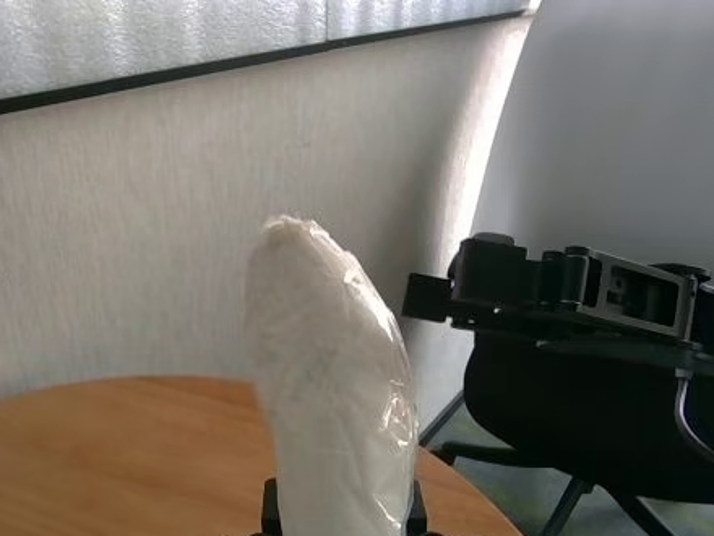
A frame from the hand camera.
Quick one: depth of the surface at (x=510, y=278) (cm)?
18.6 cm
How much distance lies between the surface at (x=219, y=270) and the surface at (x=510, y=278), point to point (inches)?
25.1 in
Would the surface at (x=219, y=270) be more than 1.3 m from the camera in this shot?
no
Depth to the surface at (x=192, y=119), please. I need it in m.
0.681 m
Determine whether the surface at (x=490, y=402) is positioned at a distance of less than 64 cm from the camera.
no
